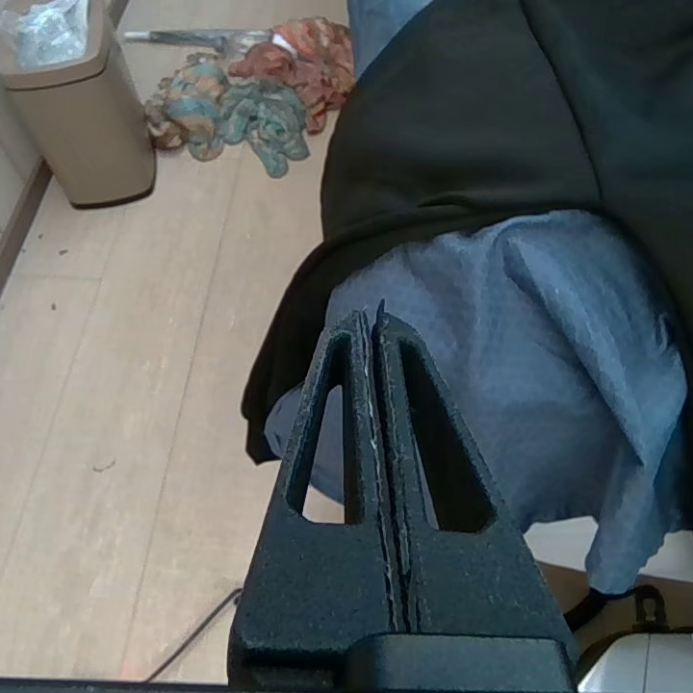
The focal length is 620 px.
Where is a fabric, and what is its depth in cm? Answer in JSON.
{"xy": [525, 296], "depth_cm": 33.1}
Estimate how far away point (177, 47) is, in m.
1.45
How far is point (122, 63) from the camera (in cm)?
112.1
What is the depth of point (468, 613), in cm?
7.2
